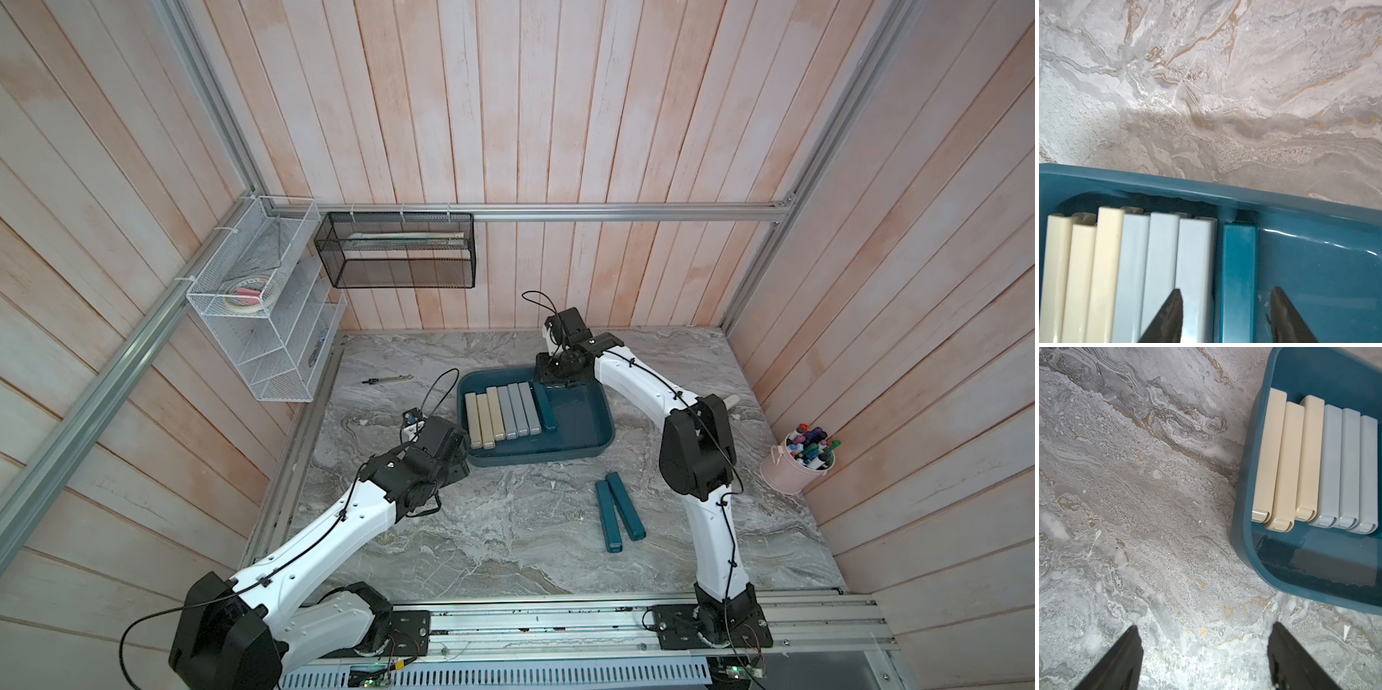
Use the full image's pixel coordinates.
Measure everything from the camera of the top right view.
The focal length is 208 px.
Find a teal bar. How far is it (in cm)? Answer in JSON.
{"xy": [1238, 272], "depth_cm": 15.5}
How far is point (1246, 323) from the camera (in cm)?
15.0
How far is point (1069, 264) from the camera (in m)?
0.19
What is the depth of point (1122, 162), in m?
0.23
